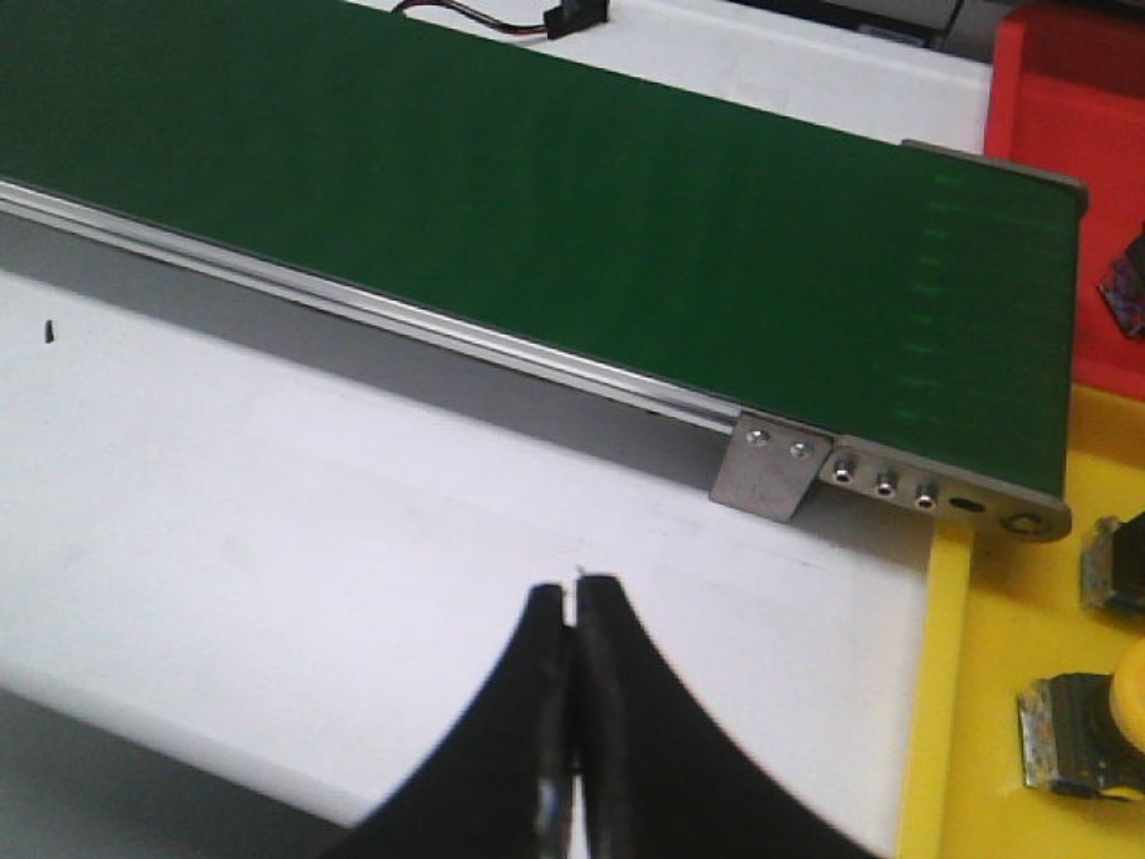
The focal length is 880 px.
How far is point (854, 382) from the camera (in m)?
0.32
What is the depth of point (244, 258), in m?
0.34
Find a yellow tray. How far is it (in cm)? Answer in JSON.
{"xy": [1008, 625], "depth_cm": 34.2}
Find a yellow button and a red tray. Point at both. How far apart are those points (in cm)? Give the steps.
Yellow button: at (1128, 693), depth ≈ 25.7 cm
Red tray: at (1067, 93), depth ≈ 50.0 cm
Gap in the image plane ≈ 28.6 cm
Depth gap = 50.0 - 25.7 = 24.3 cm
Distance = √(gap in the image plane² + depth gap²) = √(28.6² + 24.3²) = 37.5 cm
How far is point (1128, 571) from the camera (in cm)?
32.7
